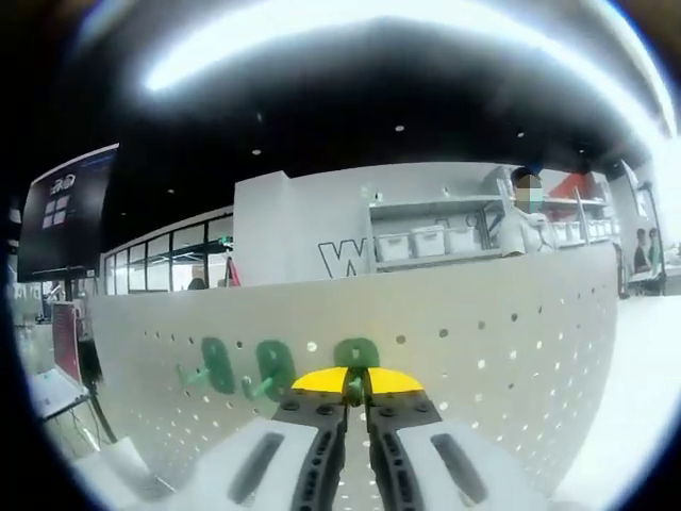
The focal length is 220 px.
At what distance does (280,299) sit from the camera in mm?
126

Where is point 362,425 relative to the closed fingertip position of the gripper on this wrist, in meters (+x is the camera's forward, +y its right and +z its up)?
(0.011, -0.005, -0.069)

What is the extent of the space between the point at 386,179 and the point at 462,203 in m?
0.998

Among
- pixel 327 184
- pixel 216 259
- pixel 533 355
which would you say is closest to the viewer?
pixel 533 355

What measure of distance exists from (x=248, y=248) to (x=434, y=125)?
2.589 metres

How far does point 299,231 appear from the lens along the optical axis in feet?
8.879

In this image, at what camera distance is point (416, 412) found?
0.081 meters

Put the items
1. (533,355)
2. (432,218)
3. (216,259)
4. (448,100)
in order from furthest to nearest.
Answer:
(216,259), (432,218), (448,100), (533,355)

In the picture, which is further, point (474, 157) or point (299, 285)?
point (474, 157)

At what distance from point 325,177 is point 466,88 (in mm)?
2003

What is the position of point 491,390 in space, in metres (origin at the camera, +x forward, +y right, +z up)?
(0.110, 0.090, -0.084)

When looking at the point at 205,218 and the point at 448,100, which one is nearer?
the point at 448,100

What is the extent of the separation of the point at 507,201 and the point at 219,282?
342.0cm

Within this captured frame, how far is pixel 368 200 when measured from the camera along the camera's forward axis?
2118mm

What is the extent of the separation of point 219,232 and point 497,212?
4276 millimetres

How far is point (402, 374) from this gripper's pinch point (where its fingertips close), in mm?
23

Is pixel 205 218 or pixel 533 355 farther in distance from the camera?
pixel 205 218

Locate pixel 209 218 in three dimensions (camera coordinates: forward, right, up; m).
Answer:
(3.396, -2.595, 0.769)

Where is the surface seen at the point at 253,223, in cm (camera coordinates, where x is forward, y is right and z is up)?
(258.2, -124.1, 47.9)

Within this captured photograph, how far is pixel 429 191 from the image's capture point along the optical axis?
261.5cm

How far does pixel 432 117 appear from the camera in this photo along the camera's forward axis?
1893 mm

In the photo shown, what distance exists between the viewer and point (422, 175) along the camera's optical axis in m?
2.637

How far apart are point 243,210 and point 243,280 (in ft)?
2.963

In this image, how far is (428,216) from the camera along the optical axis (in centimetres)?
253.2

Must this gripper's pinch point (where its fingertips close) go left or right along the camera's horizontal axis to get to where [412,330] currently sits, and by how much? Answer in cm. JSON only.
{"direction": "right", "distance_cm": 2.1}

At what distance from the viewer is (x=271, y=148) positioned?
218.8cm

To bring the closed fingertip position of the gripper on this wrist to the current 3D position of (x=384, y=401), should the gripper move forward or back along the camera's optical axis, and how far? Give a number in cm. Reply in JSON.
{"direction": "back", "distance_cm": 3.4}
